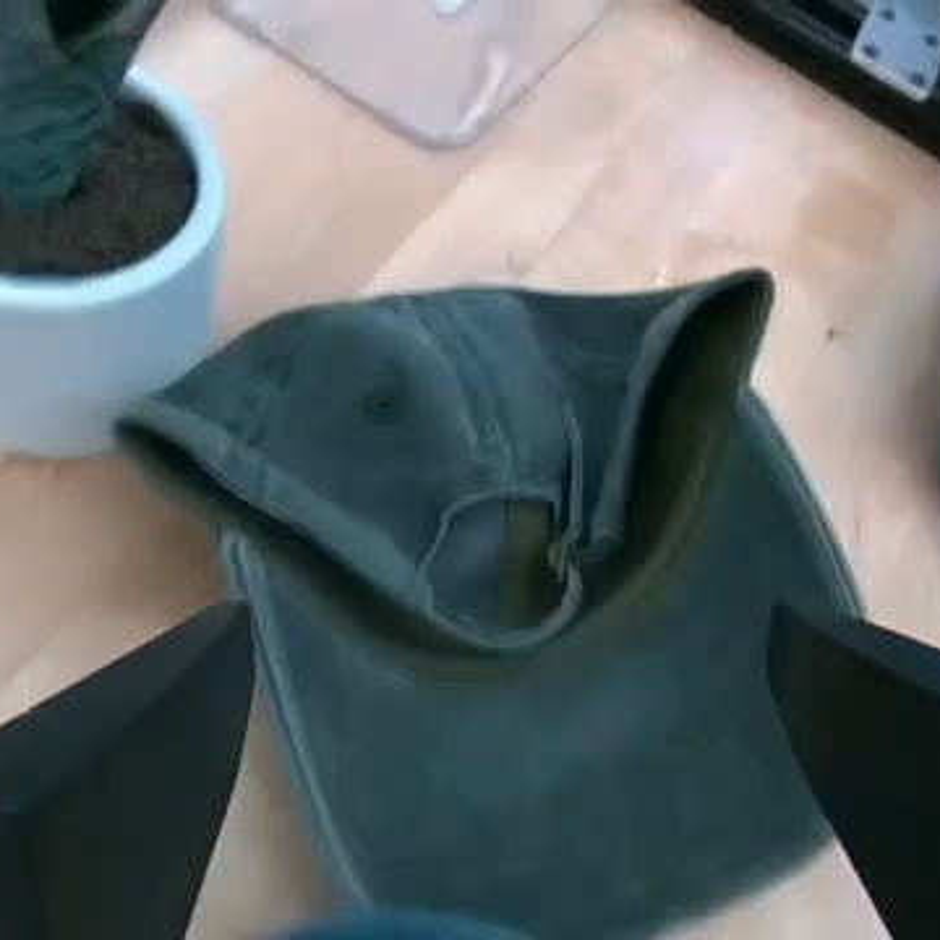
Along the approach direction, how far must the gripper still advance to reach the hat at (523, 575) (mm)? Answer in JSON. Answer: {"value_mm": 135}
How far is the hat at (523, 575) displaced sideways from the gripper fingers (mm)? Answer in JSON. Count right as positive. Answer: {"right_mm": 20}
